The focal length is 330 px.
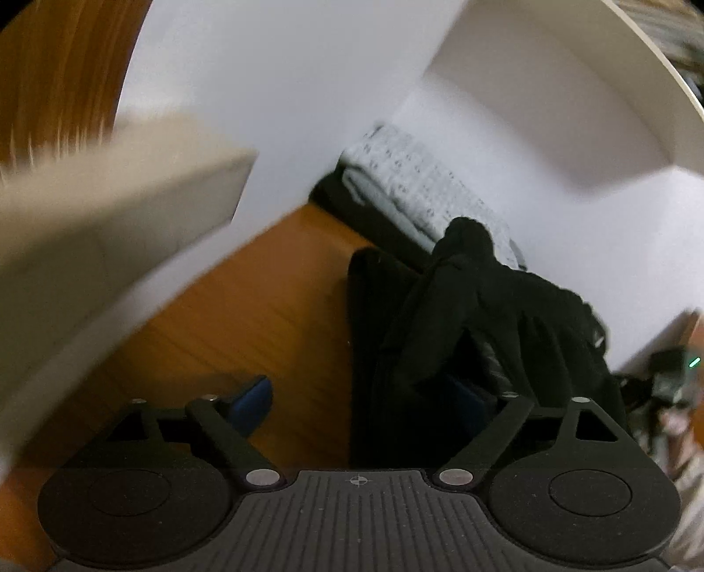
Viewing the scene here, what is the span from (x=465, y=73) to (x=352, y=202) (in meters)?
0.377

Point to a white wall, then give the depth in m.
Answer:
(286,88), 0.151 m

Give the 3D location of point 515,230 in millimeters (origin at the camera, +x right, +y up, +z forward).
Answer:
(330, 138, 623)

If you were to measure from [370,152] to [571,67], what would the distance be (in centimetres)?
45.7

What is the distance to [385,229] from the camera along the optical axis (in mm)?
370

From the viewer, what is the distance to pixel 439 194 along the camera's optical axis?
420 millimetres

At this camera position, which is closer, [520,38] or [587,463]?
[587,463]

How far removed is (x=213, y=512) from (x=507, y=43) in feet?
2.241

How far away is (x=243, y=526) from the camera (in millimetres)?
45

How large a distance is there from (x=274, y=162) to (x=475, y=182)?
50.2 cm

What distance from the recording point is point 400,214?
0.383 metres

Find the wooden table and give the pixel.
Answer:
(247, 317)

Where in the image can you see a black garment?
(475,317)

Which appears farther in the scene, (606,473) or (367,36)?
(367,36)

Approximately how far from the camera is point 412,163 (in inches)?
16.86

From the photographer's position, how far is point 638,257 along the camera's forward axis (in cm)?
56.1

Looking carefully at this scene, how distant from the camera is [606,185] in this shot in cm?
50.7

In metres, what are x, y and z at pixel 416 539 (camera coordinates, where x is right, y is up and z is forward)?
(0.010, -0.040, 0.043)

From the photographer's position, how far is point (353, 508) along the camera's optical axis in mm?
51

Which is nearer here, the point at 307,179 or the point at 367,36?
the point at 367,36
